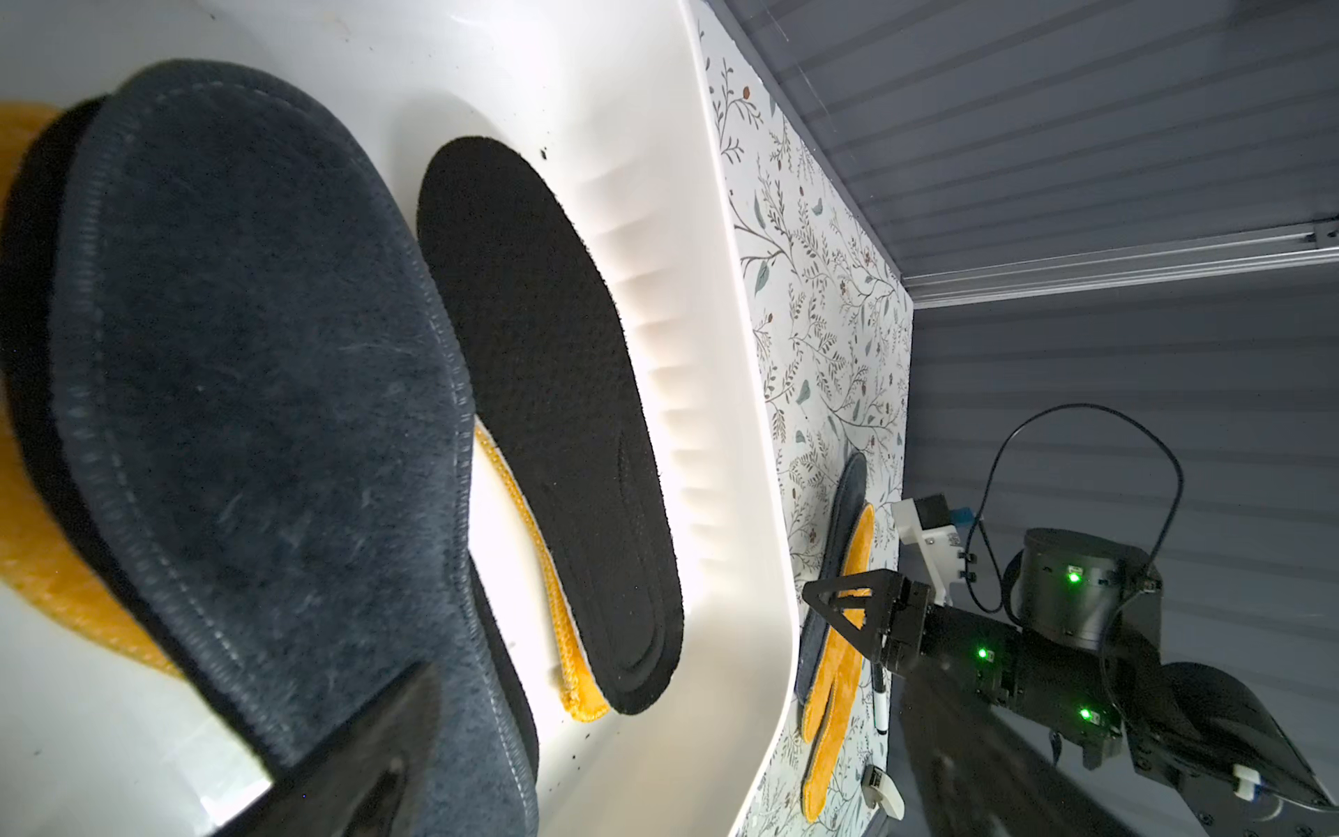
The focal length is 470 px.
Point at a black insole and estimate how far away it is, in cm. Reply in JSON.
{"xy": [527, 300], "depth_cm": 17.7}
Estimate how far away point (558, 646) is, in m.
0.215
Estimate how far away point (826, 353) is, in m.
0.473
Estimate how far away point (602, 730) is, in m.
0.241
